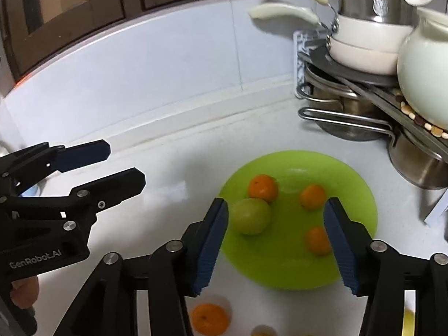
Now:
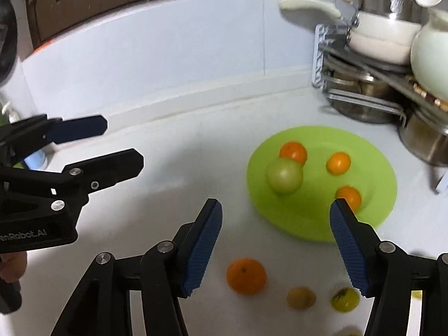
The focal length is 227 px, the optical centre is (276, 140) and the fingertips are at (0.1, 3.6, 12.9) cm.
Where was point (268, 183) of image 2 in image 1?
[234, 224]
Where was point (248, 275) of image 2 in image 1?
[209, 321]
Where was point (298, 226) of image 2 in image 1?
[263, 272]
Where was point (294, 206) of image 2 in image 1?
[261, 248]
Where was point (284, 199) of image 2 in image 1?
[252, 240]
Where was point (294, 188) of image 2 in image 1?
[262, 228]
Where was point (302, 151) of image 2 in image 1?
[271, 186]
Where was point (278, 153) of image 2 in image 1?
[246, 189]
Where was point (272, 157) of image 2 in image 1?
[243, 191]
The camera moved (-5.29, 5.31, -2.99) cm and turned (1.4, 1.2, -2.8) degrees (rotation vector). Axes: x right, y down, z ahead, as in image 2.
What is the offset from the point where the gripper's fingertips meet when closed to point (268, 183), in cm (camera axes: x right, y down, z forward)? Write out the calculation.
Same point in image 1: (234, 224)
Lens distortion: too large to triangulate
Depth by eye ≈ 29.5 cm
Right of the camera = (x - centre x) × depth / focal length = (268 - 276) × 29.5 / 227 = -1.0 cm
Down from the camera = (y - centre y) × depth / focal length = (183 - 140) × 29.5 / 227 = 5.6 cm
From the fingertips = (right, down, depth) - fingertips = (-1.0, 5.6, 29.5) - (0.1, 3.6, 12.9) = (-1.1, 2.0, 16.6) cm
Would closing now pinch that exact spot? no
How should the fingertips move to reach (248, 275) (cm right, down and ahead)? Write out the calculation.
Same point in image 1: (209, 321)
Lens distortion: too large to triangulate
Depth by eye ≈ 18.7 cm
Right of the camera ≈ -2.6 cm
Down from the camera ≈ 12.9 cm
From the fingertips = (right, down, depth) - fingertips = (-2.6, 12.9, 18.7) - (0.1, 3.6, 12.9) = (-2.7, 9.3, 5.8) cm
Would closing now pinch that exact spot? no
